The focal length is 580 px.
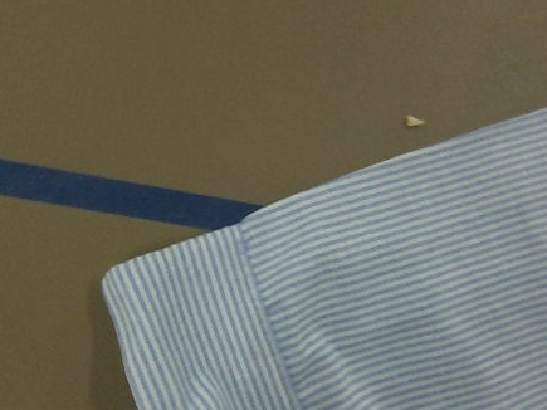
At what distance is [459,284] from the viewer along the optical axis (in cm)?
18.2

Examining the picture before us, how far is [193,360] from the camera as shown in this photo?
0.16 metres

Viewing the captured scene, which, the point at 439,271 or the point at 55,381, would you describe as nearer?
the point at 55,381

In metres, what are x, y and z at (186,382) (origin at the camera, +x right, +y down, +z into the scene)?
(-0.024, 0.050, 0.159)

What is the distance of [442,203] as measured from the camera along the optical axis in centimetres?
18.7

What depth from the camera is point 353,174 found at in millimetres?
184

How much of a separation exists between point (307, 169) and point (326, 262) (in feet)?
0.10

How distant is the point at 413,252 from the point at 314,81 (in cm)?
6.1

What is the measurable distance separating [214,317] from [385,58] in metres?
0.10

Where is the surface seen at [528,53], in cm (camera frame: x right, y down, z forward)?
(8.5, -5.0, 20.3)

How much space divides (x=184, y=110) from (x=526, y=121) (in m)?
0.11

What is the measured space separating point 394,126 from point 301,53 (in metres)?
0.04

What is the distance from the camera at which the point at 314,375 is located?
165 mm

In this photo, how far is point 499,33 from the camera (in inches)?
7.96

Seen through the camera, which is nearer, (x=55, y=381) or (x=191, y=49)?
(x=55, y=381)

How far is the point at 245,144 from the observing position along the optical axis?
17.9 cm

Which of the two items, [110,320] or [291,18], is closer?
[110,320]

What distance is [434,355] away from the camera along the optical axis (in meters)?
0.18

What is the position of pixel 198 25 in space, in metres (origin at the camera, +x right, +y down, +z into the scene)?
(-0.023, -0.055, 0.182)

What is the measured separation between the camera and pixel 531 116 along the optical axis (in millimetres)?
199

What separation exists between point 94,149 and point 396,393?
0.11 m
